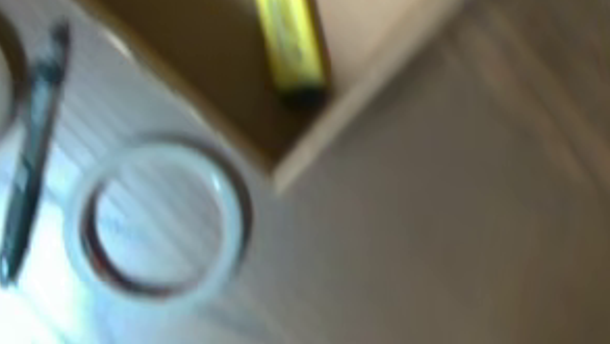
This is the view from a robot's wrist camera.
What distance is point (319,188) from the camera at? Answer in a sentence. I'd say 368 millimetres.
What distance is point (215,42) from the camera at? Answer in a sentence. I'd say 357 millimetres.
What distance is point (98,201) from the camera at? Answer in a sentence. I'd say 369 millimetres.
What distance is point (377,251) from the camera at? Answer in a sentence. I'd say 371 millimetres.
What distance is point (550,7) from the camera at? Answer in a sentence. I'd say 357 millimetres.
